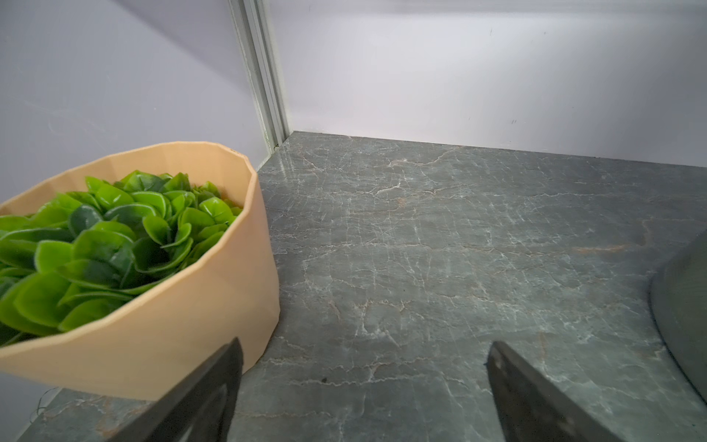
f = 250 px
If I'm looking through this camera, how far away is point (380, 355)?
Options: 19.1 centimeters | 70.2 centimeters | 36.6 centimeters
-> 19.1 centimeters
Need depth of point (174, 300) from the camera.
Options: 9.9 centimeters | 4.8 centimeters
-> 9.9 centimeters
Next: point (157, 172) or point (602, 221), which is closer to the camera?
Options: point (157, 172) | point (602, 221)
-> point (157, 172)
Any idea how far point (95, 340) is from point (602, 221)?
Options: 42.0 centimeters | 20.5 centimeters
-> 42.0 centimeters
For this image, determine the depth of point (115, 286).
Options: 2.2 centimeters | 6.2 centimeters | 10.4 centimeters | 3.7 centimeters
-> 10.4 centimeters
